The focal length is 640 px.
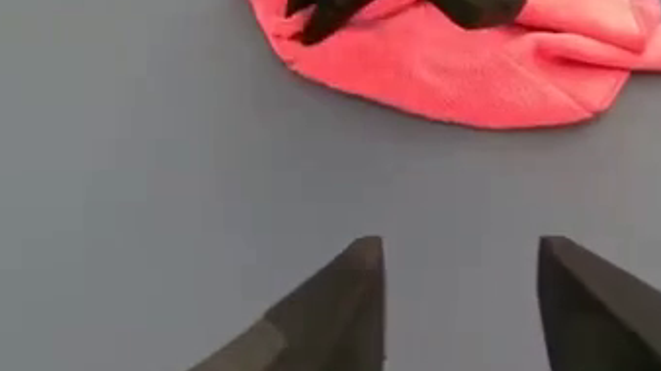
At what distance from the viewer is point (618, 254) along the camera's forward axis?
27.7 centimetres

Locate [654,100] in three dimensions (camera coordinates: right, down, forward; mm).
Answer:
(190, -50, 350)

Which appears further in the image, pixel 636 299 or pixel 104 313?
pixel 104 313

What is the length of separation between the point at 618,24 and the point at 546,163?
0.112m

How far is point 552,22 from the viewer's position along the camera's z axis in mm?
346

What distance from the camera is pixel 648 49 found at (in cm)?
35.8

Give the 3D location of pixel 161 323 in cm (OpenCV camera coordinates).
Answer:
(-5.9, 4.8, 23.2)

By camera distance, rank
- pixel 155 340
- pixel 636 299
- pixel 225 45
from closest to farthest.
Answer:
pixel 636 299, pixel 155 340, pixel 225 45

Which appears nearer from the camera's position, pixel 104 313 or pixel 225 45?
pixel 104 313

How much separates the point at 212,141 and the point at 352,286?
0.211m

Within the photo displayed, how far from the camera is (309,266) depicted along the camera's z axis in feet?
0.834

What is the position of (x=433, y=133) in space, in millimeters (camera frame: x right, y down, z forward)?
(51, -26, 308)

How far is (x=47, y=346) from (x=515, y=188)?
0.201 metres

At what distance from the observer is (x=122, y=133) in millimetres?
282

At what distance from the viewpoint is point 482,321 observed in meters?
0.248

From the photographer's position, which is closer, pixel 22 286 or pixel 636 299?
pixel 636 299

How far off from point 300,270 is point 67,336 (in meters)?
0.083

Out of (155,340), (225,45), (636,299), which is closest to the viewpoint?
(636,299)

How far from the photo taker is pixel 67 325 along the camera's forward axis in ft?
0.746

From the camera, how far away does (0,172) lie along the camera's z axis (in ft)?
0.860

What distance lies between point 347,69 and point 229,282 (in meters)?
0.126

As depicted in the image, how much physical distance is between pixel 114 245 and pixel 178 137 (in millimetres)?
59

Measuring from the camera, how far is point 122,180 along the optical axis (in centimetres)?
26.8
